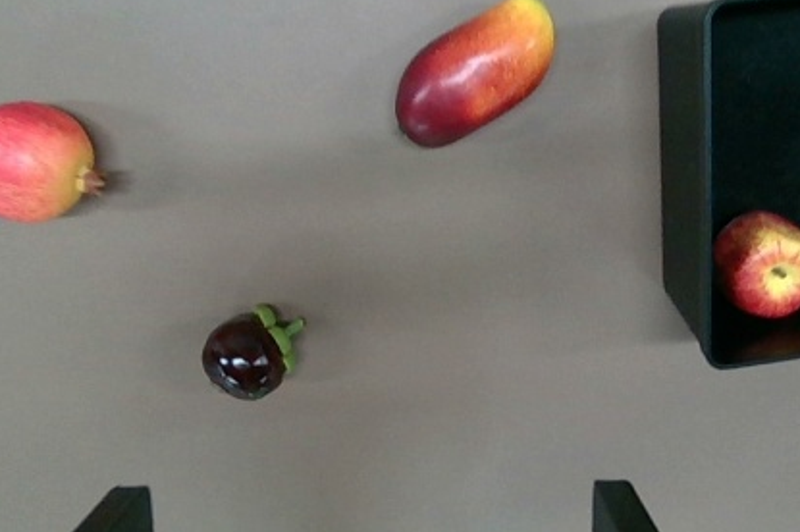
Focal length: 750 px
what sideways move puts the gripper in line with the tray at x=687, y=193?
Right by 18.5 cm.
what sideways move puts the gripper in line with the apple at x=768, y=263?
Right by 24.7 cm.
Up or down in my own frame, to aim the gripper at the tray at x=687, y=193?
Up.
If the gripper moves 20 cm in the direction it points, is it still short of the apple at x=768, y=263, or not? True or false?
True.
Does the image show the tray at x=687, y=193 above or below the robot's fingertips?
Above.
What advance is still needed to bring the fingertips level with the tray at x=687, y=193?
33.8 cm.
